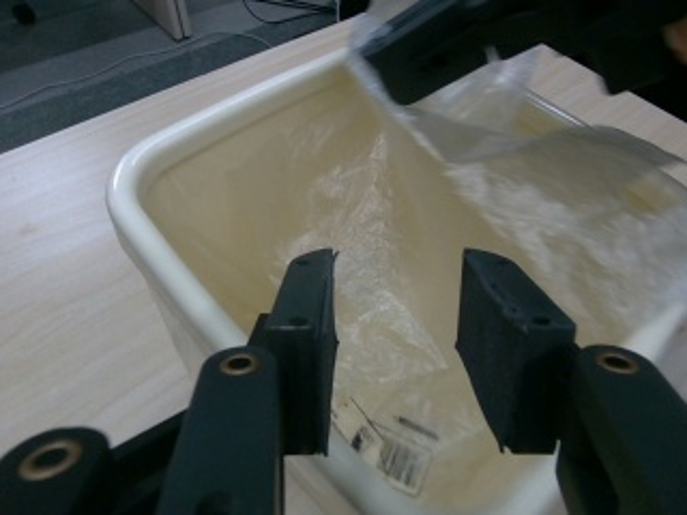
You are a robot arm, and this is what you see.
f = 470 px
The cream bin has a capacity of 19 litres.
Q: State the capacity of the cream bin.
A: 19 litres
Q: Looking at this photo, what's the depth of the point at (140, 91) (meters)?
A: 1.453 m
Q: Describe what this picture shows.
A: Black gripper fingers reach over a cream plastic bin on a light wood surface, while another dark gripper holds clear plastic at its rim.
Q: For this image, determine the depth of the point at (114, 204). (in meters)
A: 0.140 m
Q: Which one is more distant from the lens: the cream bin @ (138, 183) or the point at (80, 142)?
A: the point at (80, 142)
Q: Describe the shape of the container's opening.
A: Rectangular with rounded corners
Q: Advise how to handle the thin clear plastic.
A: Pinch it gently and lift it slowly so it doesn't tear or snag.
